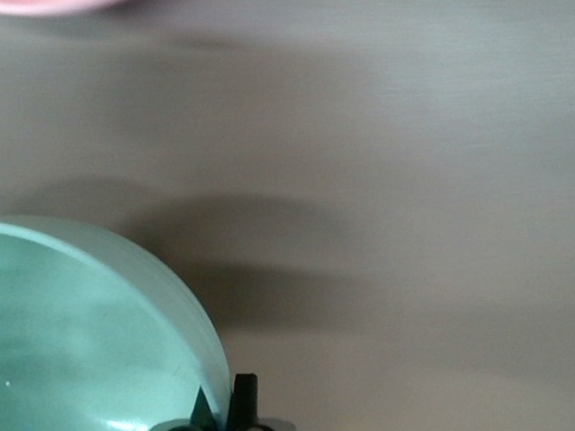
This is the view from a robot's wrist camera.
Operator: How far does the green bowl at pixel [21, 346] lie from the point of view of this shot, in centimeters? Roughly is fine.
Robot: 18 cm.
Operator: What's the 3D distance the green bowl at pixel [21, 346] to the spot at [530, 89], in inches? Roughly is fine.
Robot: 9 in.
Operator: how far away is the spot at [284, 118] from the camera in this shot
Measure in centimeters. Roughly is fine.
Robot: 18 cm.
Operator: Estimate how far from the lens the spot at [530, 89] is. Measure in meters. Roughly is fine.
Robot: 0.18 m.
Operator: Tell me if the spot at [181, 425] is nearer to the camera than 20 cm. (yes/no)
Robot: Yes.
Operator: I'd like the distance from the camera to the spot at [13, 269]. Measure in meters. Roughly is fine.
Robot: 0.17 m.
